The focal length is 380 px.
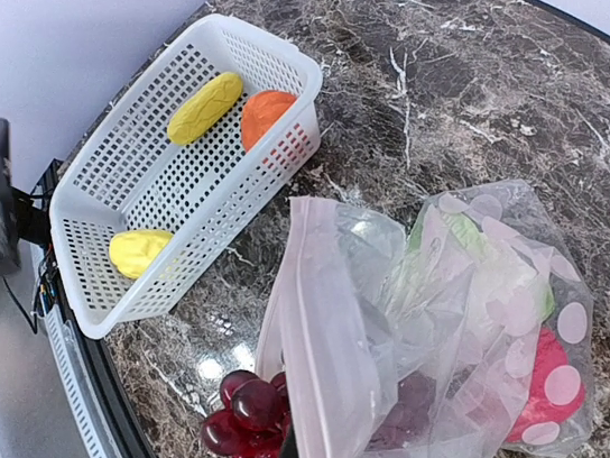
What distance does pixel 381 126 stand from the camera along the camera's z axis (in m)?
0.391

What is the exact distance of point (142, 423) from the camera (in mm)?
394

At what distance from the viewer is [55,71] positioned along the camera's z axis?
615 mm

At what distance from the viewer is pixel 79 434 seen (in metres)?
0.433

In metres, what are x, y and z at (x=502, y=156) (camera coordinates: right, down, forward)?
(0.185, -0.068, 0.324)

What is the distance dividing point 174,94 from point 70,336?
391 mm

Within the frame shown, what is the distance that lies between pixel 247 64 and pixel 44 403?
608 mm

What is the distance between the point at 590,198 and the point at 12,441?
0.949 metres

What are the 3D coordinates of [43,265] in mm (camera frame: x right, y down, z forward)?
(-475, 64, 585)

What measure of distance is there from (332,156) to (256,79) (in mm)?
150

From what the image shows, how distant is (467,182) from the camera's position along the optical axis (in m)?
0.332

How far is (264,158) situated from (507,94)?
254 mm

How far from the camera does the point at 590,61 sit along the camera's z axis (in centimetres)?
30.8

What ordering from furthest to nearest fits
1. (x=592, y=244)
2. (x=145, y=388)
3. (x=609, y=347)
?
(x=145, y=388), (x=592, y=244), (x=609, y=347)

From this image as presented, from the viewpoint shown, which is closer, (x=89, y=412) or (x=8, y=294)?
(x=89, y=412)

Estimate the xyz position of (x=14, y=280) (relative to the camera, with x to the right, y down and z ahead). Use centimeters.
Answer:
(-62.2, 10.5, 65.5)

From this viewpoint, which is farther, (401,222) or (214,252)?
(214,252)

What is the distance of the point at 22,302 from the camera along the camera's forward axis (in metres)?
0.606

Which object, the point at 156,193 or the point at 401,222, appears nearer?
the point at 401,222

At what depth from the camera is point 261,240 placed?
0.407m

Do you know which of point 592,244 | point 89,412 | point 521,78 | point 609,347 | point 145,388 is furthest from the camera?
point 89,412

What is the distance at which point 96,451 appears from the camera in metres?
0.408

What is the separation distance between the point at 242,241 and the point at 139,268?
12.2cm
